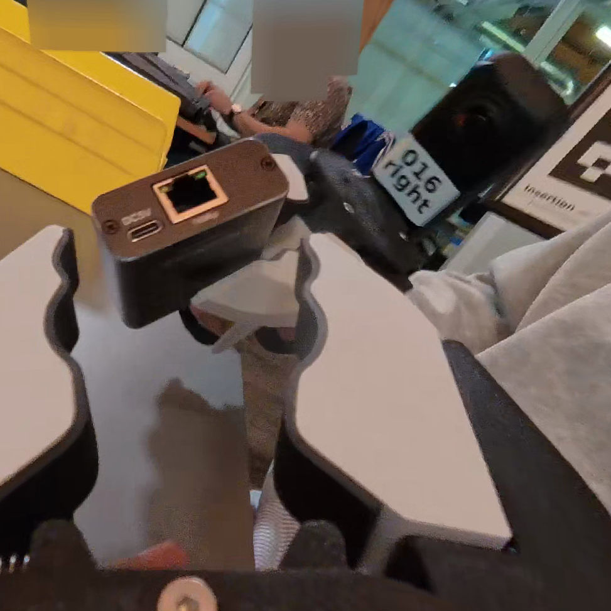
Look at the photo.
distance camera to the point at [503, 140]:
23 cm
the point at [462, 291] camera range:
42 cm
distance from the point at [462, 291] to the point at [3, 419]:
38 cm
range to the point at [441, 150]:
25 cm
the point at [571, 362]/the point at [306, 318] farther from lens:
the point at [571, 362]
